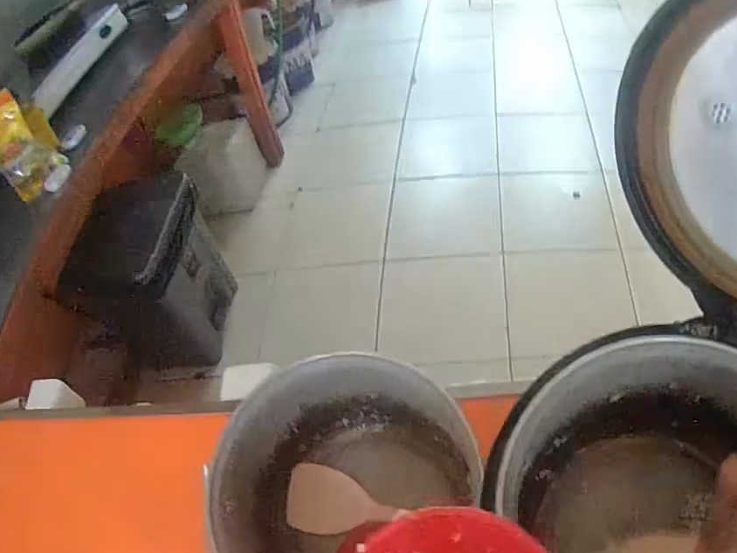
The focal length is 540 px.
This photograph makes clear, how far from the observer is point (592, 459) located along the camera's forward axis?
0.39 metres

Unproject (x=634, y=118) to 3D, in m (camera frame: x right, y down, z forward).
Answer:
(0.158, -0.105, 0.296)

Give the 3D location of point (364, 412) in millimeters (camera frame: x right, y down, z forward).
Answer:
(-7, 138, 544)

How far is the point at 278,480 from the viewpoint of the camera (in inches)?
19.33

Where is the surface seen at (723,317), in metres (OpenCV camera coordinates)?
(0.241, 0.024, 0.309)

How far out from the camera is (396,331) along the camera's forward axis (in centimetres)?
170.0

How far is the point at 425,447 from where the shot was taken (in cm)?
53.5

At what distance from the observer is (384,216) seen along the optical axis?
6.515ft

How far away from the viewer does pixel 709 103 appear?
27.3 cm

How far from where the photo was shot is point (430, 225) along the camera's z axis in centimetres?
191.6

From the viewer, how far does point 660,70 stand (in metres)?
0.28

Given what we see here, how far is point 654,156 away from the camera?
302 mm
